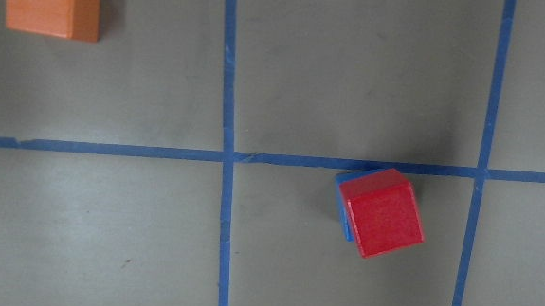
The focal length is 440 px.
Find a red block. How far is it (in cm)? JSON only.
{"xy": [379, 199], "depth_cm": 31.8}
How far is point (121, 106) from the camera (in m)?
0.389
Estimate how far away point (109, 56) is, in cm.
37.7
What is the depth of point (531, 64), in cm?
38.8
